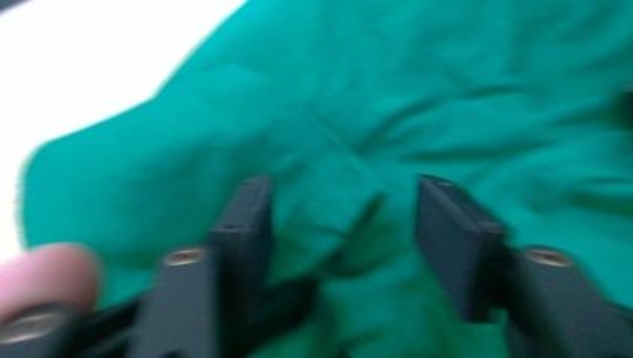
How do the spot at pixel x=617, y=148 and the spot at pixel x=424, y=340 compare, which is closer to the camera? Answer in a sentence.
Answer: When the spot at pixel x=617, y=148 and the spot at pixel x=424, y=340 are compared by distance to the camera, the closer is the spot at pixel x=424, y=340.
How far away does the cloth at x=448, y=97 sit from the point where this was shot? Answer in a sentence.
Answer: The depth of the cloth at x=448, y=97 is 141mm.
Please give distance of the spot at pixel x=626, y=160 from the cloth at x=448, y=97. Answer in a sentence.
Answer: The vector from the spot at pixel x=626, y=160 to the cloth at x=448, y=97 has a length of 66mm.
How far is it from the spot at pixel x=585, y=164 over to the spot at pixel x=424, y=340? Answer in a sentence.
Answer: The spot at pixel x=585, y=164 and the spot at pixel x=424, y=340 sit about 91mm from each other.
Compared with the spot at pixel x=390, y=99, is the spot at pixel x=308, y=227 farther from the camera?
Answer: no
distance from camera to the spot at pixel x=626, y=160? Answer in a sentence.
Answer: Seen from the camera, the spot at pixel x=626, y=160 lies at a depth of 117mm.
